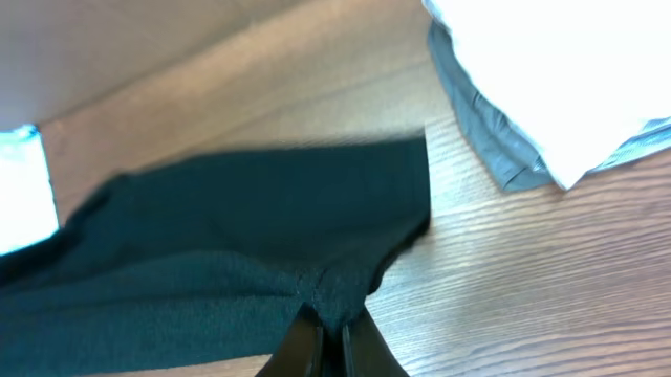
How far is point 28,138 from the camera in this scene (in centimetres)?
68.5

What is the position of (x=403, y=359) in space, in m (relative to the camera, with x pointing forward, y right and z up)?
(0.426, 0.089, -0.218)

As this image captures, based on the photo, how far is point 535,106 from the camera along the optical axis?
34.2cm

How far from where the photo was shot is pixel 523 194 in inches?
16.15

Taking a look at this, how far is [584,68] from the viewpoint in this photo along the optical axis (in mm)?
323

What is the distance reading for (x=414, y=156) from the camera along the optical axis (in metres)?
0.453

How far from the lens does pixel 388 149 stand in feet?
1.519

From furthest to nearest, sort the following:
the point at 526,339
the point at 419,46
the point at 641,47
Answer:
the point at 419,46, the point at 526,339, the point at 641,47

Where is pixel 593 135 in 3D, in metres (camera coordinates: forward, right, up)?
(0.325, 0.252, 0.050)

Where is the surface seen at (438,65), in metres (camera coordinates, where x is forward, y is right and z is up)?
(0.453, 0.142, 0.163)

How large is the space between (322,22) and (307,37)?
0.032 meters

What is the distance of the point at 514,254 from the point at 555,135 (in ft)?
0.491

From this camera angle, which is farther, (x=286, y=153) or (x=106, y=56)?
(x=106, y=56)

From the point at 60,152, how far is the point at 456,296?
75.8 cm

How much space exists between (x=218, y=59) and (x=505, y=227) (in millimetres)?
512

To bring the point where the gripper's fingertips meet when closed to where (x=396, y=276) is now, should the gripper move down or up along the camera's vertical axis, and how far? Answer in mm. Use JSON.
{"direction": "down", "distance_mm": 82}

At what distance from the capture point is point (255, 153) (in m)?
0.520

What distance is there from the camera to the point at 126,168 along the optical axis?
0.604 m

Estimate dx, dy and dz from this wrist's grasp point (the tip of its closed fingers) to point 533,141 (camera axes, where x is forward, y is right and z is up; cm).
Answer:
(25.4, 20.7, 8.2)

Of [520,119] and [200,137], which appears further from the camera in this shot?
[200,137]

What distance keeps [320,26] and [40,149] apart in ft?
2.008

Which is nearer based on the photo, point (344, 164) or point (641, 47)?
point (641, 47)

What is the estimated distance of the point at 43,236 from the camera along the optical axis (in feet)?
2.085

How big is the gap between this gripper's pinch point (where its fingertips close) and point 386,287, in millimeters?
369

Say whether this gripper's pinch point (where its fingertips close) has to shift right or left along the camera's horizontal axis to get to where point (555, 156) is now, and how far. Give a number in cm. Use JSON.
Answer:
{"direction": "right", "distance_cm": 22.3}

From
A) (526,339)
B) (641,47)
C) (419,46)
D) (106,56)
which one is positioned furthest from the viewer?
(106,56)

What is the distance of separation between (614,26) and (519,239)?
234 mm
